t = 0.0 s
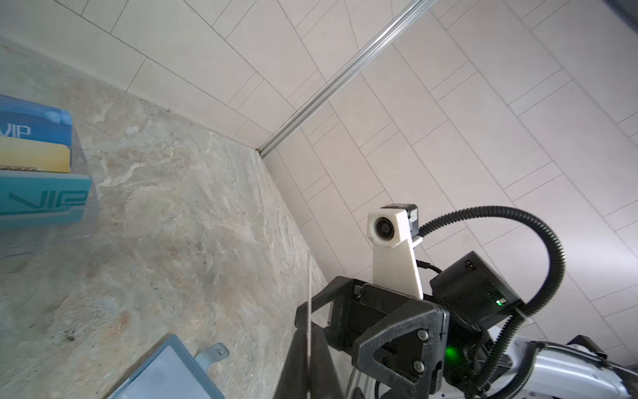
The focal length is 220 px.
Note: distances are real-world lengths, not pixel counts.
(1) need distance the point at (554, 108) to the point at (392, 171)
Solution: 40.8 cm
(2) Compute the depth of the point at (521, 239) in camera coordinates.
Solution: 59.1 cm
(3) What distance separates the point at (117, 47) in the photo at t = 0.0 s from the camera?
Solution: 40.2 cm
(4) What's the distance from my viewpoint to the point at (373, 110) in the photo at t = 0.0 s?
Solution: 74.0 cm
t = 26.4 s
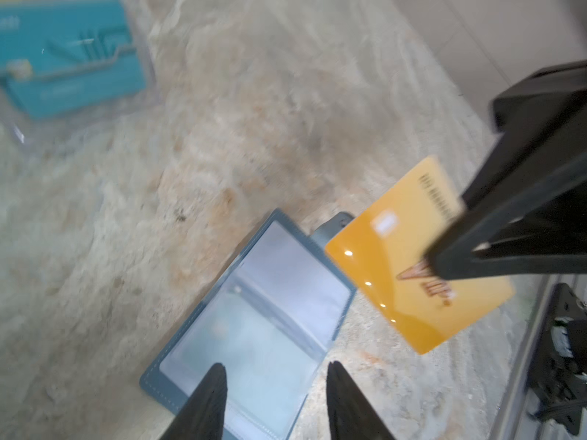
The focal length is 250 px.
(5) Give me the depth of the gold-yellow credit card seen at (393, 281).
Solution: 11.7 cm
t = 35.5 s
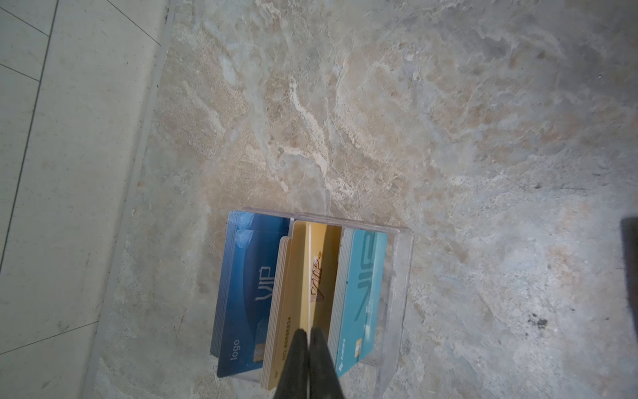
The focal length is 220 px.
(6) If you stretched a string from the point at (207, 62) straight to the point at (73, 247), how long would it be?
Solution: 23.7 cm
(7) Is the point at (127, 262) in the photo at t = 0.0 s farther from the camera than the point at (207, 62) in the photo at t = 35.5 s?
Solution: yep
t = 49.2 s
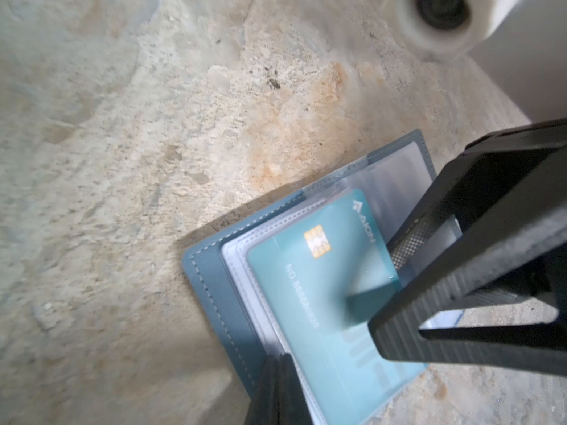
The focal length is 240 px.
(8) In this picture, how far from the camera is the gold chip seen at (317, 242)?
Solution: 9.8 cm
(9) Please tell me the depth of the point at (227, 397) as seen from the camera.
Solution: 8.8 cm
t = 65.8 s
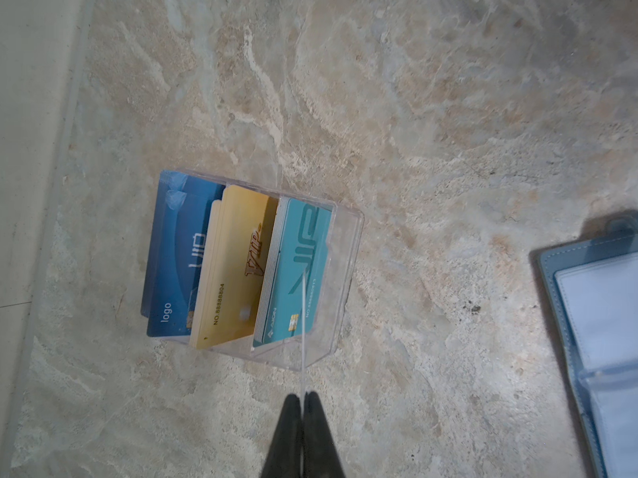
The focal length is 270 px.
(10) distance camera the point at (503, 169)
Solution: 19.3 cm
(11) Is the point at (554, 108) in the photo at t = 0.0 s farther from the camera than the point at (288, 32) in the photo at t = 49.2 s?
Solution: yep
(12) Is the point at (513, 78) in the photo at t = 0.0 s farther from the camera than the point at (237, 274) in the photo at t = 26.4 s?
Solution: yep
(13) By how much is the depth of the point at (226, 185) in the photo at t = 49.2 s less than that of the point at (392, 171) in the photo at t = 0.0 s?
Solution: 61.8 cm
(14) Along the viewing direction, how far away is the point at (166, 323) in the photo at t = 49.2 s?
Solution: 8.3 cm
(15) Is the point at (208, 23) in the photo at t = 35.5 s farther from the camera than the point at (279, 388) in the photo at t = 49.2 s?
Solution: yep
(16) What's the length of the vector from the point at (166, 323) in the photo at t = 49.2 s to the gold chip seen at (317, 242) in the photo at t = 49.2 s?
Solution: 6.2 cm
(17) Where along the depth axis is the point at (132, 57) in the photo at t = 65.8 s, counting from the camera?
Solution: 23.9 cm
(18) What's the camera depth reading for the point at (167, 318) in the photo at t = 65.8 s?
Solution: 16.0 cm
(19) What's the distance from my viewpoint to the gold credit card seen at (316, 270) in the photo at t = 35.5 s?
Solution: 14.7 cm
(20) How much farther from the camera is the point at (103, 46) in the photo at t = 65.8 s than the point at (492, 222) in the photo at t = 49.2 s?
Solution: 16.9 cm
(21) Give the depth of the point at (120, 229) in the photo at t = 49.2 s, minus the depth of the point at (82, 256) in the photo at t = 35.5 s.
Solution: -17.0 cm
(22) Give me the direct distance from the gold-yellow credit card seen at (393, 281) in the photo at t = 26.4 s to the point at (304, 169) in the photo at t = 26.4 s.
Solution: 17.5 cm
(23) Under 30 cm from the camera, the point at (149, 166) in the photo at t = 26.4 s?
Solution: yep
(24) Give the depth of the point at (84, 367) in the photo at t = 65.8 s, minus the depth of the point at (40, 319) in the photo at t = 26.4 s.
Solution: 11.5 cm
